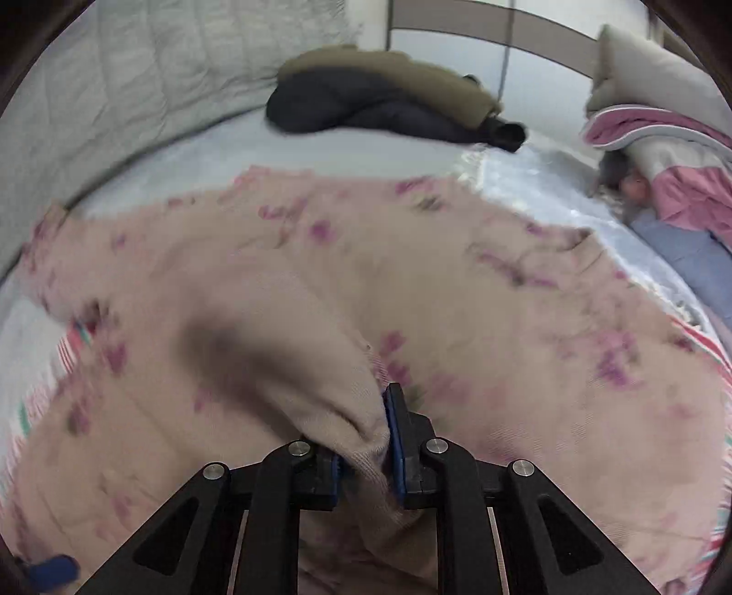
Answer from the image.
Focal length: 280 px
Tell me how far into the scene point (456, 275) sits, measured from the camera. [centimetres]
16.8
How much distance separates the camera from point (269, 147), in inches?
16.5
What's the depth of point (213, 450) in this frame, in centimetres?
9.8
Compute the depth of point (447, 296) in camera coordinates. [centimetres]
15.4
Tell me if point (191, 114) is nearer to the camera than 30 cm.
no
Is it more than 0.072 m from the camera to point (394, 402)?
yes
